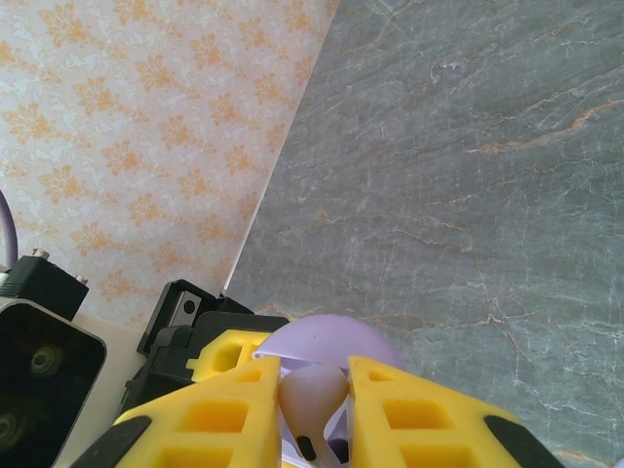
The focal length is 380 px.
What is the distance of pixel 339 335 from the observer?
0.10 metres

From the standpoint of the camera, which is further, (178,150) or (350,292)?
(178,150)

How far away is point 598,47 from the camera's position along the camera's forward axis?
32.1 centimetres

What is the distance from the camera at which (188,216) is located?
69.6 centimetres

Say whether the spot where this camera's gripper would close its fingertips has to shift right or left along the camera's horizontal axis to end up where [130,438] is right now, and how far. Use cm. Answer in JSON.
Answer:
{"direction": "left", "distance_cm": 2.9}

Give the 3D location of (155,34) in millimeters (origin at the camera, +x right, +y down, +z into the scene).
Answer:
(-248, -303, 584)

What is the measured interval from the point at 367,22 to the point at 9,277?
23.48 inches

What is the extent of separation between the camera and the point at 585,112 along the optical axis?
31.5 cm

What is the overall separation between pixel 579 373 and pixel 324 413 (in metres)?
0.27

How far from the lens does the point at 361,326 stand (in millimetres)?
105

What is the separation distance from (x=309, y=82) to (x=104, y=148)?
1.150ft

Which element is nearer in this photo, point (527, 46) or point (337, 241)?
point (527, 46)

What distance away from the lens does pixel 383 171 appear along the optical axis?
47.1 cm

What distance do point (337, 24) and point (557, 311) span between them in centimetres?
56.1

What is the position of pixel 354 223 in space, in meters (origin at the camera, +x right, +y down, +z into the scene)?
(0.049, -0.009, 0.485)

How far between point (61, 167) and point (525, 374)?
2.104 ft

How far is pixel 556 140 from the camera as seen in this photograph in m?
0.33

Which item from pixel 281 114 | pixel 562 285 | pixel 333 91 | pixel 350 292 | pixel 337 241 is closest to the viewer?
pixel 562 285

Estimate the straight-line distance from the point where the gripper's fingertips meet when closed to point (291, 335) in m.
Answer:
0.01

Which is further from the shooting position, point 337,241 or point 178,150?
point 178,150

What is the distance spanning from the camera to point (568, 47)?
340mm

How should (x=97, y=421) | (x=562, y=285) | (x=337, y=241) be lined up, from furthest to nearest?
(x=337, y=241) → (x=562, y=285) → (x=97, y=421)

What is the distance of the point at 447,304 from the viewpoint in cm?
36.2

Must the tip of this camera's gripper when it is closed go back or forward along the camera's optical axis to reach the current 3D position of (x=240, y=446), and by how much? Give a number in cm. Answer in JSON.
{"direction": "back", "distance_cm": 3.7}

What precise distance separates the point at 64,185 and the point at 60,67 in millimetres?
168

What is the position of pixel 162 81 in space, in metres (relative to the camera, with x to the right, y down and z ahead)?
(-0.247, -0.240, 0.608)

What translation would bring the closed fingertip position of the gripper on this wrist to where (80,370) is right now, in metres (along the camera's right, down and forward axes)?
(-0.074, 0.008, 0.024)
